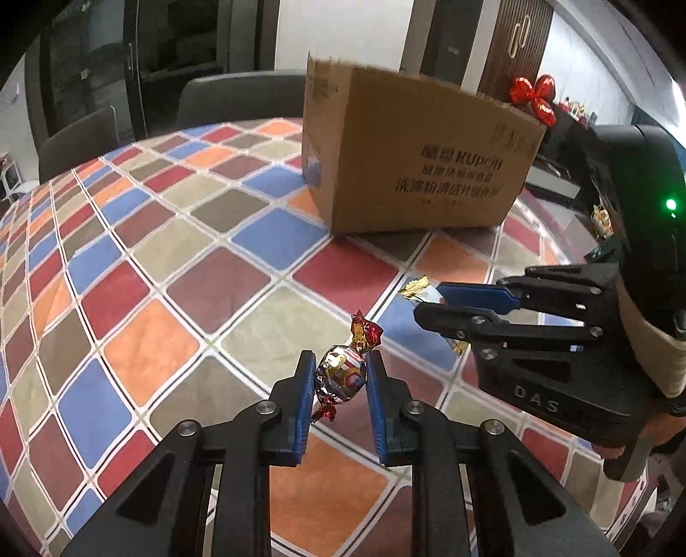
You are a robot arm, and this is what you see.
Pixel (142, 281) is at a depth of 19 cm.
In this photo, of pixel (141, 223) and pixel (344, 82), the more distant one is pixel (141, 223).
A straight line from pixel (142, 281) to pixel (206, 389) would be 12 cm long.
